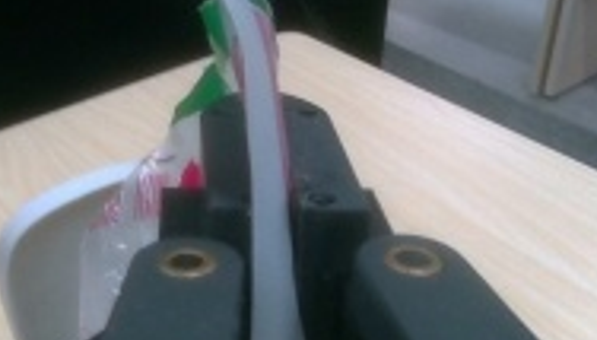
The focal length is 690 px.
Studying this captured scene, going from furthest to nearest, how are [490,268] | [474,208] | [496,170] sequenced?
[496,170] → [474,208] → [490,268]

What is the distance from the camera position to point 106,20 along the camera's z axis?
932 millimetres

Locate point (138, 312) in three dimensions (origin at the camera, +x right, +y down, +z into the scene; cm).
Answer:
(-1.5, 1.3, 6.4)

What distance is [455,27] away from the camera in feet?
7.46

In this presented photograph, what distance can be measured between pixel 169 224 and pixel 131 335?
0.03m

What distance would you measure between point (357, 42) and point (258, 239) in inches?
61.47

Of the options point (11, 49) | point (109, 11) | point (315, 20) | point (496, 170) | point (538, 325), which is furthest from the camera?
point (315, 20)

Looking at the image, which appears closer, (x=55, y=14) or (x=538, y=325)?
(x=538, y=325)

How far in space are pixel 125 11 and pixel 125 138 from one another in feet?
1.44

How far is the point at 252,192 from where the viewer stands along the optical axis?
8.6 cm

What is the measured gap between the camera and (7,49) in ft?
2.80

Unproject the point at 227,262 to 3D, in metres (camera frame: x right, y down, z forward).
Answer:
(-0.008, 0.010, 0.073)

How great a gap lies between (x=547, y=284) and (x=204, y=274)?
0.42 meters

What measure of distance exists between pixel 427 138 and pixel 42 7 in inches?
21.72

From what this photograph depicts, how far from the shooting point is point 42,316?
9.08 inches

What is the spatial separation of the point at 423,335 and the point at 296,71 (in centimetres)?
61.8

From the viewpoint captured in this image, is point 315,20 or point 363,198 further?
point 315,20

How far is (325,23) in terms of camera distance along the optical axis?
1519 millimetres

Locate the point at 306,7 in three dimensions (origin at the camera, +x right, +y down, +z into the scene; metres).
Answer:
(0.015, -0.340, 1.442)

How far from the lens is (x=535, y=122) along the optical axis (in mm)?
1831

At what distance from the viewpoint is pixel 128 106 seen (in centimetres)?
60.8

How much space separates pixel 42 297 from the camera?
0.23 metres
